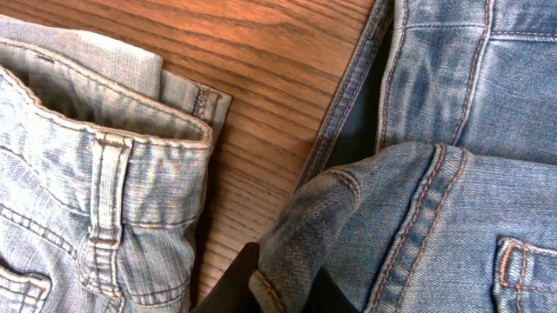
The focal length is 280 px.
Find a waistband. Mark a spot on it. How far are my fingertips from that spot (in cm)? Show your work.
Where the fingertips would meet: at (276, 257), depth ≈ 9.5 cm
Waistband: at (53, 142), depth ≈ 10.5 cm
Ahead = object depth − fingertip depth = 10.5 − 9.5 = 1.0 cm
Right of the fingertips ≈ -8.4 cm
Down from the fingertips ≈ -3.9 cm
Distance = √(ahead² + right² + down²) = √(1.0² + (-8.4)² + (-3.9)²) = 9.3 cm
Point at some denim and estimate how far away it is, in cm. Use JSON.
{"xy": [105, 151], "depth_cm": 10.4}
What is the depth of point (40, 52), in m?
0.143
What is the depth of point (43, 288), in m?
0.142
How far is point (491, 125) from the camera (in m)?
0.132
